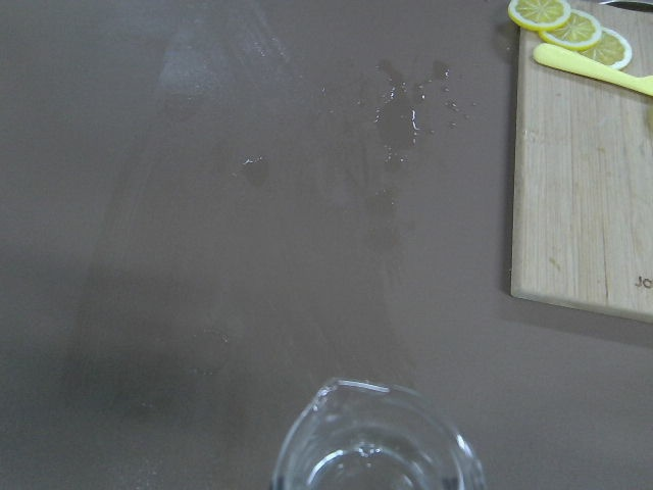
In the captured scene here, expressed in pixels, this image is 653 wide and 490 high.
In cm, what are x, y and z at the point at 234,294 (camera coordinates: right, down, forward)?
(-7.1, 3.9, 35.8)

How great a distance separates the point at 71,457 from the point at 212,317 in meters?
0.126

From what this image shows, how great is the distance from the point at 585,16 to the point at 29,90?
53.6 centimetres

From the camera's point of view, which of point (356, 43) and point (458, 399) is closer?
point (458, 399)

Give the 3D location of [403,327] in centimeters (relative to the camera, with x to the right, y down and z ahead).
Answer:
(5.6, 6.2, 34.8)

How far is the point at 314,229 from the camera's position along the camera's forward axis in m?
0.382

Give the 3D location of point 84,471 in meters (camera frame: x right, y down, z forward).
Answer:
(-0.158, 0.148, 0.305)

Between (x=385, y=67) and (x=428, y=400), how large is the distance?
0.309 metres

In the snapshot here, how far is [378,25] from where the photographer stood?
1.585 ft

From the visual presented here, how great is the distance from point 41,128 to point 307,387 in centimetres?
33.1

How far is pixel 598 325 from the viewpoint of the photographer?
35.0cm

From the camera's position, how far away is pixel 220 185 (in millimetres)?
399

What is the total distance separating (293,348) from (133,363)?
0.114 meters

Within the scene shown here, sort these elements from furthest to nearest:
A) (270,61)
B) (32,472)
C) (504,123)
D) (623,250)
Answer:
(270,61) → (504,123) → (623,250) → (32,472)

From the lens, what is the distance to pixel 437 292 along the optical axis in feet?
1.181

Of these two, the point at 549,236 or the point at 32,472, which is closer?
the point at 32,472

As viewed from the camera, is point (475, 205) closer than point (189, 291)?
No

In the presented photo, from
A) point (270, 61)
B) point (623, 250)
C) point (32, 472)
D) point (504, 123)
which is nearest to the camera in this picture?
point (32, 472)

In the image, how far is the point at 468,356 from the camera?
1.113 feet

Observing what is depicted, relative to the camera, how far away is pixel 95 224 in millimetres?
382

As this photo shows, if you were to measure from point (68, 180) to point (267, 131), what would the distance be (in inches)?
6.86

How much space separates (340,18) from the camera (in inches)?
19.15

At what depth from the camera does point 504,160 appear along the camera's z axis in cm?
41.2
